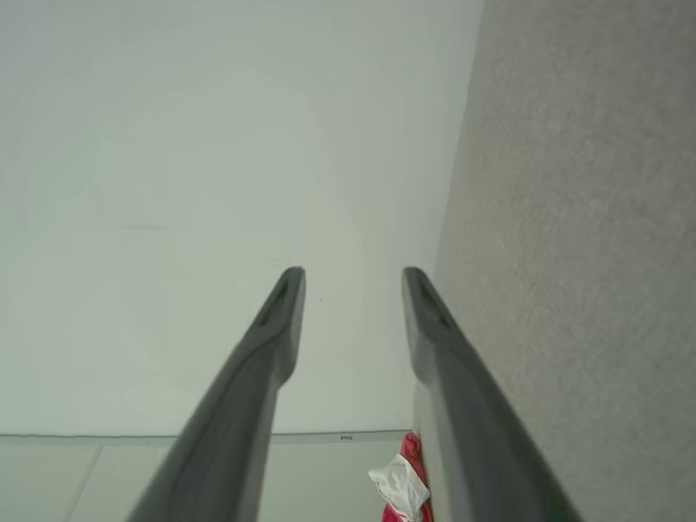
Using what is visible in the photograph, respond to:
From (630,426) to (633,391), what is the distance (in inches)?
0.68

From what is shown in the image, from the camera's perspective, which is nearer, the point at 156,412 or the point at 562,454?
the point at 562,454

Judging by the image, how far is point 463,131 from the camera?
13.89 inches

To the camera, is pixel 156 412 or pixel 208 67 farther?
pixel 156 412

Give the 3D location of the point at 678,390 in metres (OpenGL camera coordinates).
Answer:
(0.127, -0.050, -0.130)

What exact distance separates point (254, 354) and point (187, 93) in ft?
1.88

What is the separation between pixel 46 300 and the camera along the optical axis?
0.79 meters

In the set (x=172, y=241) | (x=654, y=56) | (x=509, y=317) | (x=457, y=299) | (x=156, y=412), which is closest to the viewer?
(x=654, y=56)

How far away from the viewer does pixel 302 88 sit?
0.53 meters

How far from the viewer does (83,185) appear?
0.60m

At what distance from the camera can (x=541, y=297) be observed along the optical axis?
0.696 ft

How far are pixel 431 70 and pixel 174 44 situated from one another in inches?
14.56

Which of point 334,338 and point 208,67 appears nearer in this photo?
point 208,67

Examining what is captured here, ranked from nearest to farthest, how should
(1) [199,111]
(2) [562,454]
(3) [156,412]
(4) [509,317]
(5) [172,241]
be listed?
(2) [562,454], (4) [509,317], (1) [199,111], (5) [172,241], (3) [156,412]

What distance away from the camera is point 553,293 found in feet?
0.66

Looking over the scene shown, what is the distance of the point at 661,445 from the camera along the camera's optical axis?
138mm

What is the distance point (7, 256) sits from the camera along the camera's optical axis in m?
0.71

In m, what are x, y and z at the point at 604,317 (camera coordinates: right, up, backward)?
(0.122, -0.027, -0.165)

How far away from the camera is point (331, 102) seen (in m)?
0.54

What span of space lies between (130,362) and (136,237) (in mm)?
428

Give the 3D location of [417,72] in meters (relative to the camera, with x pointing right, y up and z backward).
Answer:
(0.101, 0.277, -0.512)

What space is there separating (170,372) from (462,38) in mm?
991

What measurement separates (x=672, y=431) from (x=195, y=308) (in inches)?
32.31
